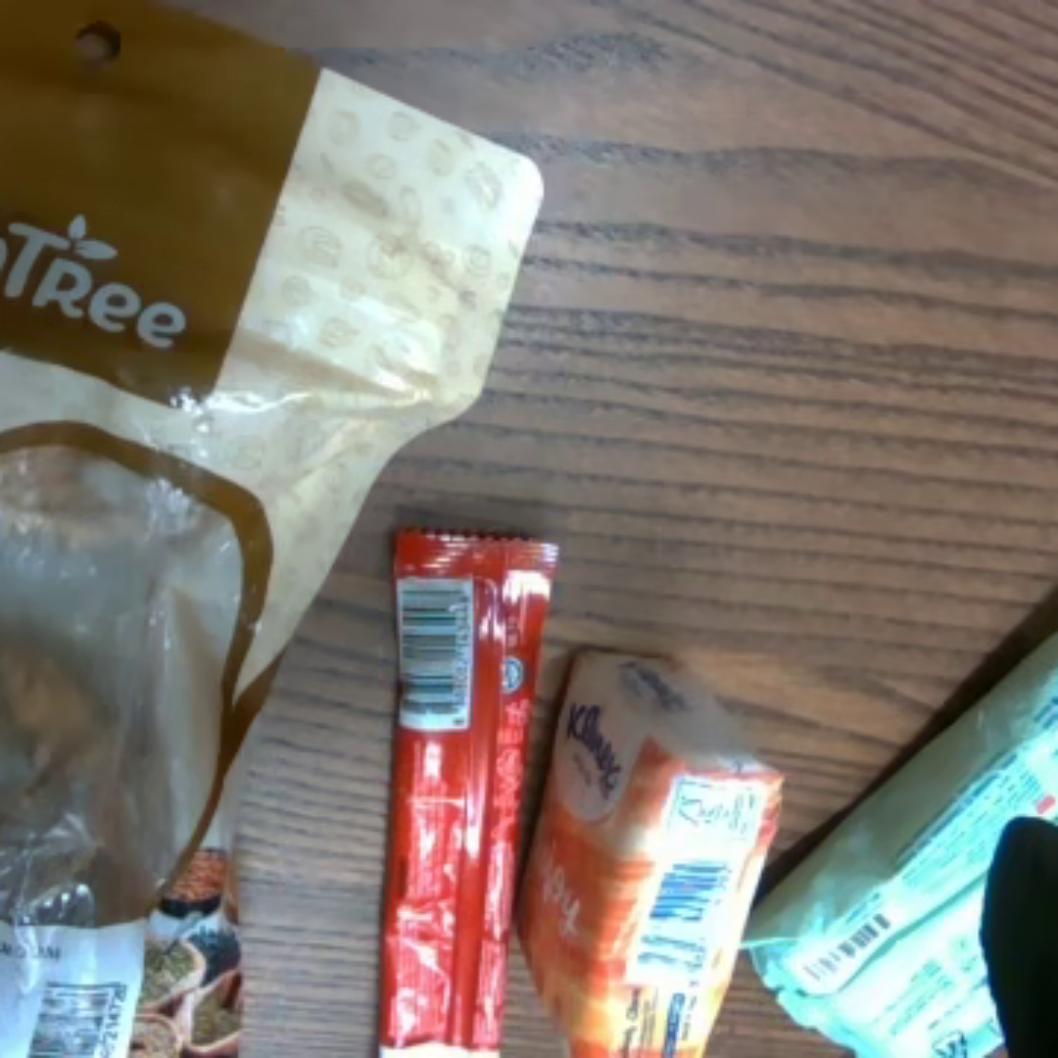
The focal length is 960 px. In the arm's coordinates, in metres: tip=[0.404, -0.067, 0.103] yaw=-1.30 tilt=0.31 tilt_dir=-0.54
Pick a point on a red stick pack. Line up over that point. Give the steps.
Red stick pack: at (468, 577)
Spot straight below the gripper: (350, 568)
Offset right in the image ≈ 0.023 m
Offset up in the image ≈ -0.001 m
Image right, in the arm's axes = (cos(yaw), sin(yaw)) = (cos(-1.30), sin(-1.30)) = (0.267, -0.964)
Image up, in the arm's axes = (-sin(yaw), cos(yaw)) = (0.964, 0.267)
Move = offset right · image right + offset up · image up = 0.023 · (0.267, -0.964) + (-0.001) · (0.964, 0.267) = (0.005, -0.022) m
Target = tip + move = (0.404, -0.067) + (0.005, -0.022) = (0.409, -0.089) m
Length of the move = √(0.005² + (-0.022)²) = 0.023 m
Lined up before the move (within 0.02 m)? 0.023 ≥ 0.02, so no
